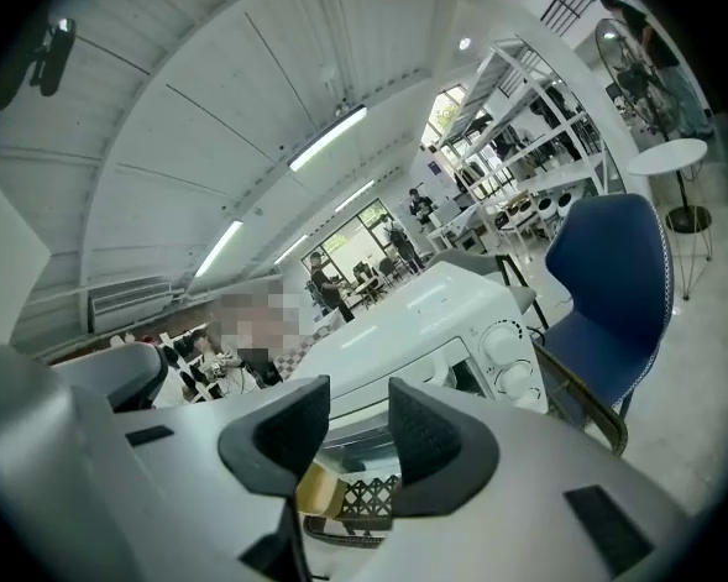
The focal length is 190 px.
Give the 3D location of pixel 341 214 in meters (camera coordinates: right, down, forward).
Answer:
(-0.567, -1.983, 4.570)

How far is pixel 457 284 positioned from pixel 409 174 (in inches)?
219.08

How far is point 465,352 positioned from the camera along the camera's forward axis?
19.1cm

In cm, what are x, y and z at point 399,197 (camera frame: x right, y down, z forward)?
(99.6, -256.5, 472.8)

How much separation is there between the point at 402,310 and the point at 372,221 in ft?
15.212

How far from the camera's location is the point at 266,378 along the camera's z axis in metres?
2.764

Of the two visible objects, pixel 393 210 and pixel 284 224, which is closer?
pixel 284 224

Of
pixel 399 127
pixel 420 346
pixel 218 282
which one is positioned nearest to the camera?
pixel 420 346

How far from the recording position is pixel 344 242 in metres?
4.690

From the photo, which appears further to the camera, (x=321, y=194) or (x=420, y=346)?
(x=321, y=194)

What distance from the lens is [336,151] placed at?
9.058 feet

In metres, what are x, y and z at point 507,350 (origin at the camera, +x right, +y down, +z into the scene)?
(0.150, 0.063, 0.165)

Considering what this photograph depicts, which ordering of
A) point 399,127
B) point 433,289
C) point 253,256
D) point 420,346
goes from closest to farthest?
point 420,346 → point 433,289 → point 399,127 → point 253,256

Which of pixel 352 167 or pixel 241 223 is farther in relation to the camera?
pixel 352 167

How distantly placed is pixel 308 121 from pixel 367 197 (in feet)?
9.454

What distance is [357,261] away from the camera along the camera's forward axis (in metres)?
4.732

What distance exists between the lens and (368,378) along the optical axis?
0.213 m

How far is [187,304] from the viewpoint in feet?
8.954

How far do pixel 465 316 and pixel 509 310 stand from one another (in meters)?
0.049

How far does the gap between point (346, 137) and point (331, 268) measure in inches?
119.44

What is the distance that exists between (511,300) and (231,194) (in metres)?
3.026

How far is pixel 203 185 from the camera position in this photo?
1570 mm

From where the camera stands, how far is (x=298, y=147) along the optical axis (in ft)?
6.987
